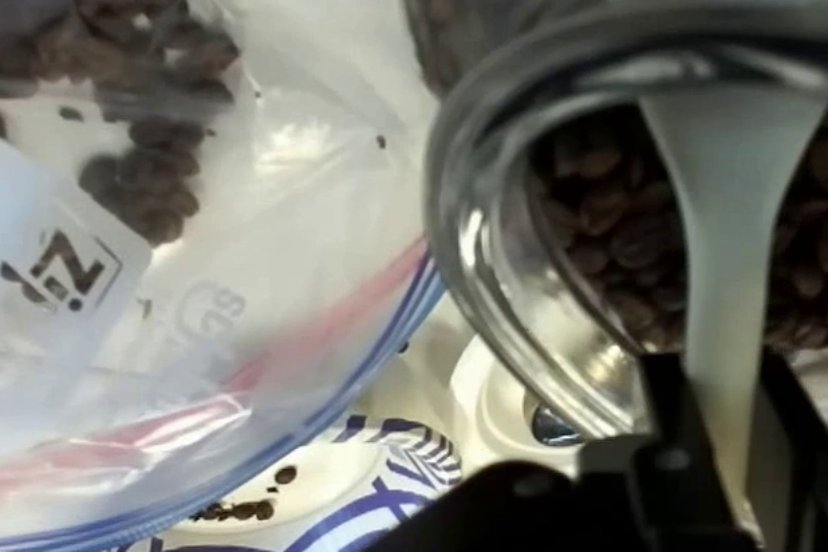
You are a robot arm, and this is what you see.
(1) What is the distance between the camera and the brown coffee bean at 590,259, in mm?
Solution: 175
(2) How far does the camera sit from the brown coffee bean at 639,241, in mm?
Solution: 173
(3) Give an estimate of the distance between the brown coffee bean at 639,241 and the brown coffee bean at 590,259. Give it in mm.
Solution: 9
